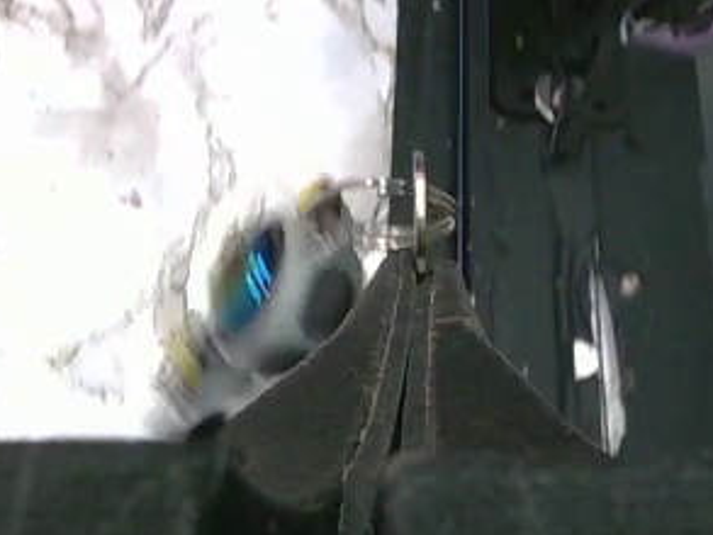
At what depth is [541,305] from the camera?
1.383 ft

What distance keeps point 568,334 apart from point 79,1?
265 millimetres

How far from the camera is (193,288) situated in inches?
15.59

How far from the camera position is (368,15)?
18.15 inches

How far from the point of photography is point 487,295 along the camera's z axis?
0.419 m

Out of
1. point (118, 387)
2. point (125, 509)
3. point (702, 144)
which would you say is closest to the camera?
point (125, 509)

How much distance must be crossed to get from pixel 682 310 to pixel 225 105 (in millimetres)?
228

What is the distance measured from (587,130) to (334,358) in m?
0.374

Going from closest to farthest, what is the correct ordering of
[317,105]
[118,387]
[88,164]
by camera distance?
[118,387] < [88,164] < [317,105]

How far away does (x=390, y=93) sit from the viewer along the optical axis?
447 mm

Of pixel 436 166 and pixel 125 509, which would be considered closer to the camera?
pixel 125 509

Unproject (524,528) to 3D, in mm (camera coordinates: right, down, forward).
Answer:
(6, 9, 33)

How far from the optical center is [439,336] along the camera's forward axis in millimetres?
111

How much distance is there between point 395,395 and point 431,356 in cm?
1.1

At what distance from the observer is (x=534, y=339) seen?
415 millimetres

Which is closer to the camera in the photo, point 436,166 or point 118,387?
point 118,387

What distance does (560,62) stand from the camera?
1.516 ft

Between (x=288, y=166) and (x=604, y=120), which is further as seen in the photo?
(x=604, y=120)

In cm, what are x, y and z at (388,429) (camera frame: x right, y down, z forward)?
(0.3, 1.4, 8.6)

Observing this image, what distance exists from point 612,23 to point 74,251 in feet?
0.933

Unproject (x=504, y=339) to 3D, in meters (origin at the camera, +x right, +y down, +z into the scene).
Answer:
(0.065, 0.031, 0.413)

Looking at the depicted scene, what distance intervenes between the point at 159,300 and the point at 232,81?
0.353ft

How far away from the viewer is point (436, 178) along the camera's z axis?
438 millimetres
